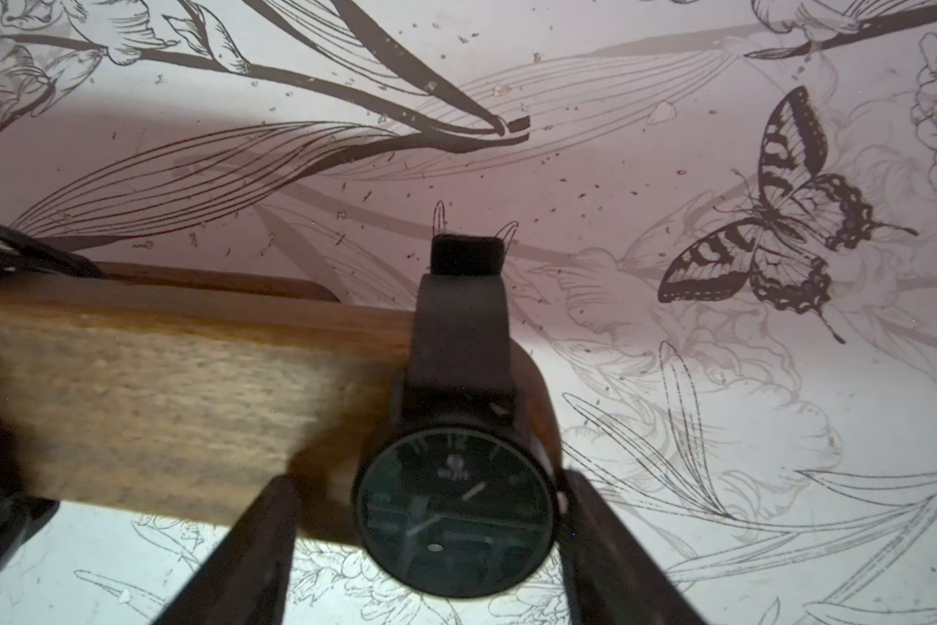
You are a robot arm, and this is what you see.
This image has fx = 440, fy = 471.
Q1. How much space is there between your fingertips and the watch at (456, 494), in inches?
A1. 1.0 in

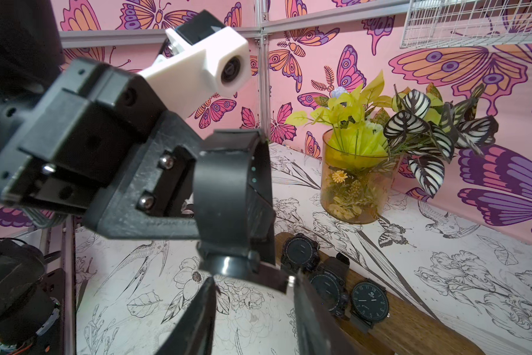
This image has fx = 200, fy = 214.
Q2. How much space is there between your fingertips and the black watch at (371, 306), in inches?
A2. 8.5 in

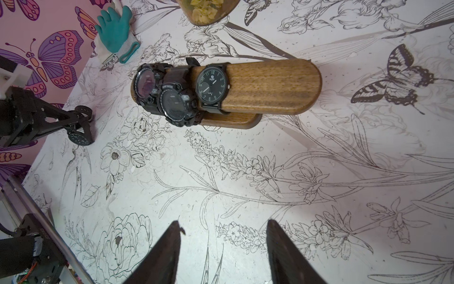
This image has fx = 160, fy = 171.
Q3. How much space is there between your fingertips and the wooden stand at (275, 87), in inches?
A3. 5.0 in

